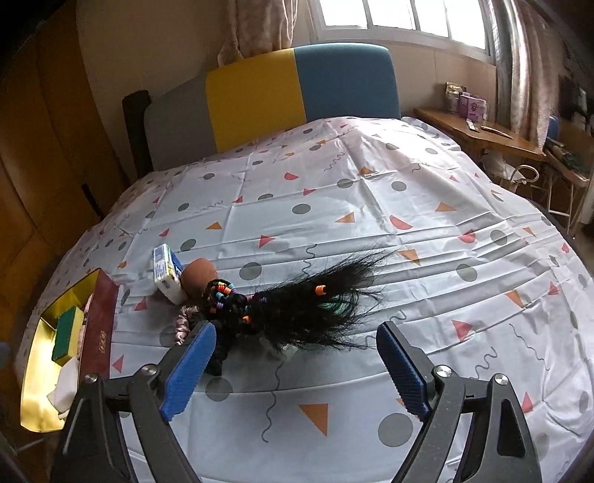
depth of pixel 330,352
(in m) Round it. Answer: 0.20 metres.
Work out how much farther pixel 147,160 lies from the camera than pixel 188,181 does. (in m) Round it. Answer: 0.38 metres.
which of pixel 120,248 and pixel 327,89 does the camera see from farther away Answer: Pixel 327,89.
Quick one: depth of pixel 283,339, in m? Round it. Answer: 0.17 metres.
distance from camera to pixel 243,379, in m? Round it. Answer: 0.19 metres.
